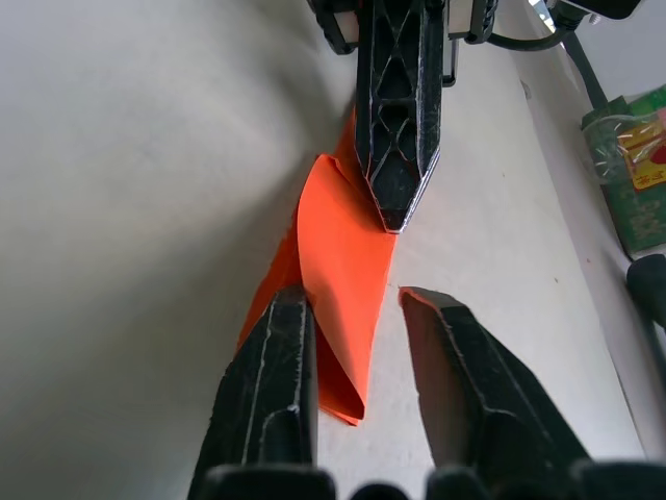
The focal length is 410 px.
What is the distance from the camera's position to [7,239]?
70mm

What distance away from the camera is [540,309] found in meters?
0.21

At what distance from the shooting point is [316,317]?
104mm

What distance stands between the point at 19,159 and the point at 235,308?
52 millimetres

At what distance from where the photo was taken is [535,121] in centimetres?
34.2

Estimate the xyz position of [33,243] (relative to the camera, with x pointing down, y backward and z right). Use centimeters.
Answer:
(-0.1, -7.3, -5.4)

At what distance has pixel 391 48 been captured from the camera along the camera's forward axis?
12.8 centimetres

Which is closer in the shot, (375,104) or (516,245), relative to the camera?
(375,104)

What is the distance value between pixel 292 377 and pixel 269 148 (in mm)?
79

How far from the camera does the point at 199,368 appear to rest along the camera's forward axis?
85mm

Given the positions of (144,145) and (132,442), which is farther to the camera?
(144,145)

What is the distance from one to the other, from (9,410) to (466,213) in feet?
0.58

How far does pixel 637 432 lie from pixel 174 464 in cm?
27.9

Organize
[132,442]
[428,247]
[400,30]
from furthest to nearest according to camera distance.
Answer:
[428,247] → [400,30] → [132,442]

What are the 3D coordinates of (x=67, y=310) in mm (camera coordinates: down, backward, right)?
(11, -73, -48)

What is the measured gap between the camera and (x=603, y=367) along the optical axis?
0.798 ft

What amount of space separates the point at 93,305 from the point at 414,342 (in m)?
0.07

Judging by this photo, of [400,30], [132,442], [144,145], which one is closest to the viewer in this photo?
[132,442]

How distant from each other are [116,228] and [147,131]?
27 mm

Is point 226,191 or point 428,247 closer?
point 226,191

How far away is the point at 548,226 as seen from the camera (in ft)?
0.88

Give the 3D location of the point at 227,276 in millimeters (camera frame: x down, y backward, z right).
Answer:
(7, -98, -26)

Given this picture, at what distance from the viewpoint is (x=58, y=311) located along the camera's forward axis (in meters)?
0.07
